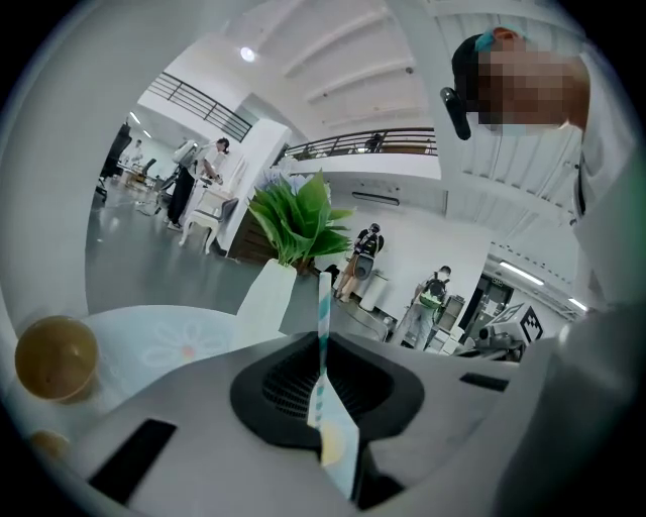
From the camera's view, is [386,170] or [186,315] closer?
[186,315]

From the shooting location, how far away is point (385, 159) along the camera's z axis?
90.22 inches

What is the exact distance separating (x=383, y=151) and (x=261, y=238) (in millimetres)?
3020

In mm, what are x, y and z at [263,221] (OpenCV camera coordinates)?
(-80, -51, 199)

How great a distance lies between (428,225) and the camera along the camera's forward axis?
2752mm

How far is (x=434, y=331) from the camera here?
6.725ft

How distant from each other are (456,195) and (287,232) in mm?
2788

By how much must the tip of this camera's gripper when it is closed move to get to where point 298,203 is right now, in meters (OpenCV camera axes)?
(-0.035, -0.118, 0.060)

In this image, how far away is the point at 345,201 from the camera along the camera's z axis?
4129mm

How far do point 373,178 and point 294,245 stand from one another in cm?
296.6

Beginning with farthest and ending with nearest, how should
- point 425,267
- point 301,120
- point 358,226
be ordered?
point 301,120 > point 358,226 > point 425,267

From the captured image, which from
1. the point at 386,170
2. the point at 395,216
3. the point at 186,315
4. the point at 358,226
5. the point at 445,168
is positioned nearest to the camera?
the point at 186,315

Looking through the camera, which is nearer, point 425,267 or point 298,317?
point 298,317

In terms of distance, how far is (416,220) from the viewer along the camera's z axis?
2926 millimetres

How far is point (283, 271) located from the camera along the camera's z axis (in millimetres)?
218

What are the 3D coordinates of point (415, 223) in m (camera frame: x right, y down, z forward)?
(1.995, -0.756, 2.927)

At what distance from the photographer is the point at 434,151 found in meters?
1.98

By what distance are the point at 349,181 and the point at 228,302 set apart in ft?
11.92

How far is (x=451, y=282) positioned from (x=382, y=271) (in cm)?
140.6

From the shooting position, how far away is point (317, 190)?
5.83 inches

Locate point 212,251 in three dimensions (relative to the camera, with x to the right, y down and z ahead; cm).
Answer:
(-149.5, -9.6, 182.7)

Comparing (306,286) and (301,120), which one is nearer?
(306,286)

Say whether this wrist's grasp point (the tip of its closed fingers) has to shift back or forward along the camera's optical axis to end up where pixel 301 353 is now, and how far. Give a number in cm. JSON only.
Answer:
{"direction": "back", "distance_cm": 3.6}

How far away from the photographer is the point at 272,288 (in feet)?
0.70

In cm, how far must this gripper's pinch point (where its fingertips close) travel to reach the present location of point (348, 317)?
216.1

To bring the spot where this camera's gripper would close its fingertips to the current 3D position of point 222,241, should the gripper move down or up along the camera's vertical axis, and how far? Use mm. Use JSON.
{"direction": "up", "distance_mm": 288}

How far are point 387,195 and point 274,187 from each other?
3685 millimetres
